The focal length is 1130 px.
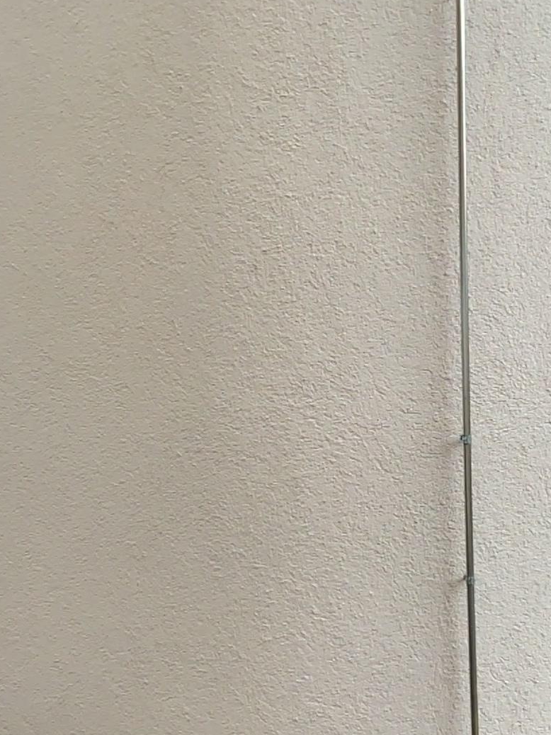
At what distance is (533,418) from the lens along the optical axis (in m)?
3.20

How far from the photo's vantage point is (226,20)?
3296 mm

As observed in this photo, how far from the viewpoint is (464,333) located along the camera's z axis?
10.3 feet

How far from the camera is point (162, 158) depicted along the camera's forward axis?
11.3ft

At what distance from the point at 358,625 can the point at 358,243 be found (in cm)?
110

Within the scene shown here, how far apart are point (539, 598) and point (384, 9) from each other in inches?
68.1

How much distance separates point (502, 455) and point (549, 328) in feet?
1.30

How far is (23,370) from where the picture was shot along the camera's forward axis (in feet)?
12.4

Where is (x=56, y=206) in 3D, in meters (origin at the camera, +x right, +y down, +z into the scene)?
(-0.69, -0.51, 3.68)

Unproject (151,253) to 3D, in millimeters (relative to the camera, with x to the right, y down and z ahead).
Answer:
(-372, -341, 3471)

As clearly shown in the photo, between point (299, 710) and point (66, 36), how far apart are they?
2.18m

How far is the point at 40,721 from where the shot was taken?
382cm

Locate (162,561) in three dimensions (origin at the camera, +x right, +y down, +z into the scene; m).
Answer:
(-0.35, 0.60, 3.49)

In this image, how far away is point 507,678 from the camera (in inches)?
126

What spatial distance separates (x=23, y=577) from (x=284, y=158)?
167 centimetres

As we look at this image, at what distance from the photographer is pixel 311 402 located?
3255 millimetres

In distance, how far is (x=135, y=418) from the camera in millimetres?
3531
